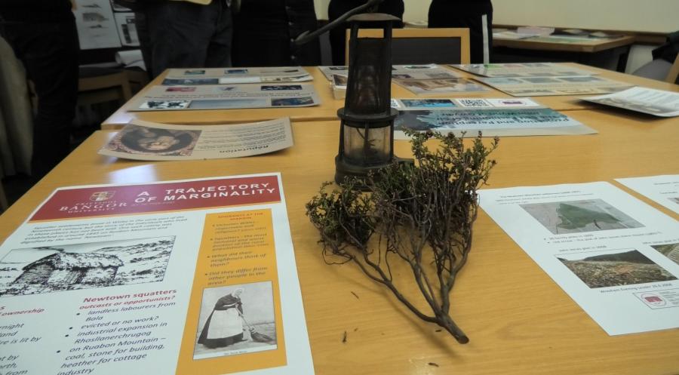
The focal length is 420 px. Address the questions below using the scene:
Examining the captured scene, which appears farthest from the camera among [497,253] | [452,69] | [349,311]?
[452,69]

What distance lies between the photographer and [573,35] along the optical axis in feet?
8.64

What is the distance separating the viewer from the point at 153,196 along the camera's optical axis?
1.95 feet

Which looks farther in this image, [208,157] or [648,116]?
[648,116]

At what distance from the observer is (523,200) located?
1.92 ft

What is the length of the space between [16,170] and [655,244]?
104 inches

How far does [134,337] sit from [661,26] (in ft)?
10.2

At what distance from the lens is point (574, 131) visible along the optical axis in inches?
34.5

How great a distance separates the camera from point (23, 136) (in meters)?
2.08

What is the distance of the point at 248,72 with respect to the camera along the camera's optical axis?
142cm

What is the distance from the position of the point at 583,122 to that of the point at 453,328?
80cm

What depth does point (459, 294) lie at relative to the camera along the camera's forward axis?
0.41 metres

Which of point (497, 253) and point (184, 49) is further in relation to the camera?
point (184, 49)

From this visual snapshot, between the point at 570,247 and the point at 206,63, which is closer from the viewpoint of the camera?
the point at 570,247

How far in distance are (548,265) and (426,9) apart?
3.23m

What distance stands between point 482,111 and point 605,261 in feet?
2.03

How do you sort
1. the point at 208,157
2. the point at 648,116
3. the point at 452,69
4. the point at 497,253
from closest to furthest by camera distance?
the point at 497,253 → the point at 208,157 → the point at 648,116 → the point at 452,69

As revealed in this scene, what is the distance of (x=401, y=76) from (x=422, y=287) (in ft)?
3.56

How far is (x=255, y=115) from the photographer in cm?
96

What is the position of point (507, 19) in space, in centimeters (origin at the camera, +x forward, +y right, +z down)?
(305, 122, -123)

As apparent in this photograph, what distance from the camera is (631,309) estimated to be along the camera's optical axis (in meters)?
0.38

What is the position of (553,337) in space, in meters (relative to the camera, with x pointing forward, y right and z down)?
(0.35, 0.18, 0.13)

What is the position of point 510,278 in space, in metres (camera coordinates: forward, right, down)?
(0.43, 0.18, 0.09)
